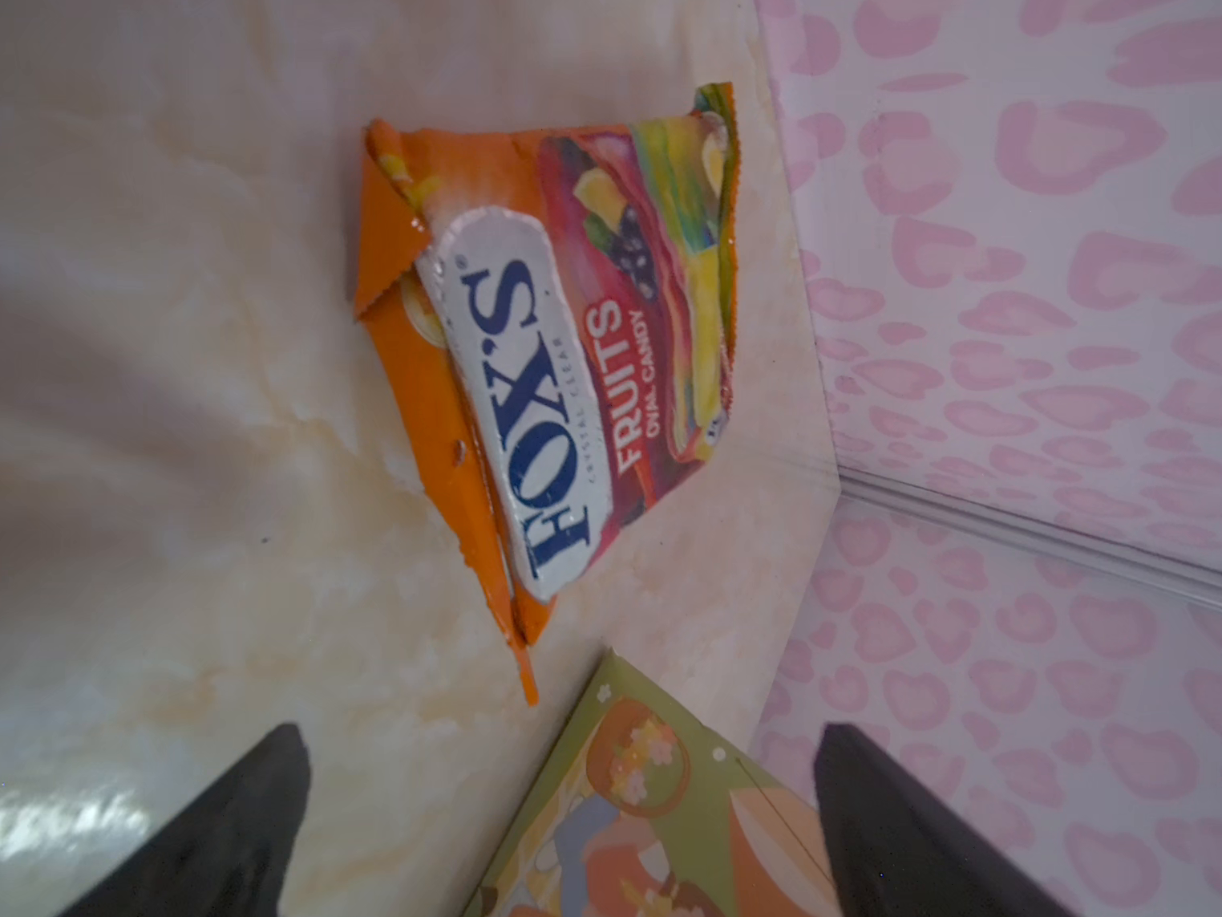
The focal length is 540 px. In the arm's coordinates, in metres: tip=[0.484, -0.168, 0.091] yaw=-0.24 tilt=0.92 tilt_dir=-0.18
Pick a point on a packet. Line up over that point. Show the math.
Packet: at (544, 295)
Where the gripper would land: (335, 583)
Gap right in the image ≈ 0.040 m
Gap up in the image ≈ 0.065 m
Image right, in the arm's axes = (cos(yaw), sin(yaw)) = (cos(-0.24), sin(-0.24)) = (0.971, -0.238)
Image up, in the arm's axes = (-sin(yaw), cos(yaw)) = (0.238, 0.971)
Move = gap right · image right + gap up · image up = 0.040 · (0.971, -0.238) + 0.065 · (0.238, 0.971) = (0.054, 0.054) m
Goal = tip + move = (0.484, -0.168) + (0.054, 0.054) = (0.538, -0.114) m
Length of the move = √(0.054² + 0.054²) = 0.076 m
Lined up to begin with (within 0.02 m)? 0.076 ≥ 0.02, so no
